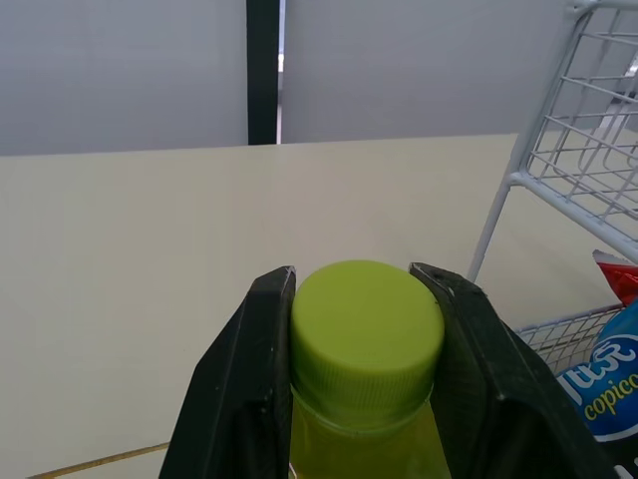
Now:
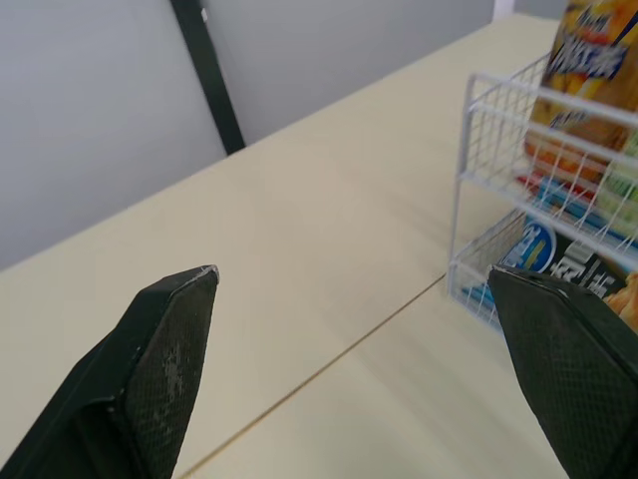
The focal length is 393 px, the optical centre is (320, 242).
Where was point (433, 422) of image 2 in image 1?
out of view
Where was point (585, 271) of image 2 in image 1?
out of view
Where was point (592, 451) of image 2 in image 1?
on the gripper
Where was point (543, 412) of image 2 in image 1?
on the gripper
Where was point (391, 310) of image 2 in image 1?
hidden
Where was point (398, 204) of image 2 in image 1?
[402, 257]
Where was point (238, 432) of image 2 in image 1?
out of view
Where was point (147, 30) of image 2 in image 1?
out of view
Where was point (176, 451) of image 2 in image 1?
on the gripper
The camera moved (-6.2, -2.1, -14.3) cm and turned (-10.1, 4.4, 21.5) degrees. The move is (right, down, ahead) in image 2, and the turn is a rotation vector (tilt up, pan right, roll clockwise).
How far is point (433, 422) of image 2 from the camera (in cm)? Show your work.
In image 1: out of view, so can't triangulate
Estimated depth ≈ 31.2 cm
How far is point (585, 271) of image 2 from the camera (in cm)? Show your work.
In image 1: out of view, so can't triangulate
Estimated depth ≈ 28.0 cm
